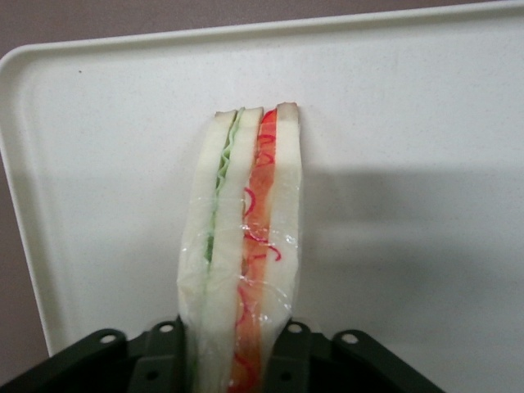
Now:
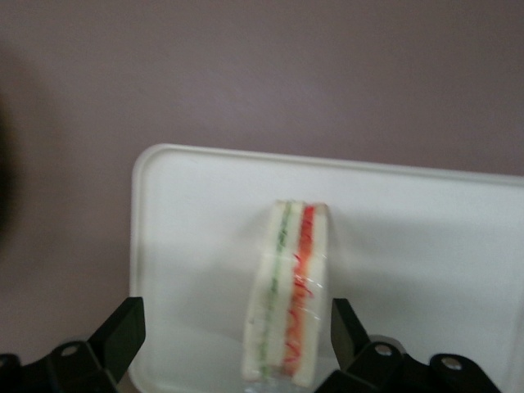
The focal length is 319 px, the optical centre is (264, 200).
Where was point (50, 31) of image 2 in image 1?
out of view
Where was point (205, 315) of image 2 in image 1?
[144, 306]
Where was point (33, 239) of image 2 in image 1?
out of view
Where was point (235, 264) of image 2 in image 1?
[171, 224]
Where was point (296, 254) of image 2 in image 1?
[249, 188]
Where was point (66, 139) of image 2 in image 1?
out of view
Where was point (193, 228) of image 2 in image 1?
[99, 177]
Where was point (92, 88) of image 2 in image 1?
out of view
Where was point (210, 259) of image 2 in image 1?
[133, 223]
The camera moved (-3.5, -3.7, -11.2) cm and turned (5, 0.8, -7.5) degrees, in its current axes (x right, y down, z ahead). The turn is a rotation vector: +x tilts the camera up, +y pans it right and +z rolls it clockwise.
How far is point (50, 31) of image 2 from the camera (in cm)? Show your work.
Match in image 1: out of view, so can't triangulate
Estimated depth ≈ 30.2 cm
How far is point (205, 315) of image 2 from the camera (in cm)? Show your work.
Match in image 1: (144, 306)
Lens distortion: small
With the camera's turn undone = (144, 306) rotated by (-5, -0.8, 7.5) degrees = (120, 321)
Disparity in x = 120 - 205 = -85 px
Pixels from centre = 120 - 264 = -144 px
Depth = (focal length * move right - pixels from centre * move ahead) / disparity = (319 * (-3.5) - (-144) * (-11.2)) / (-85) = (-1116.5 - 1612.8) / (-85) = -2729.3 / (-85) = 32.1 cm
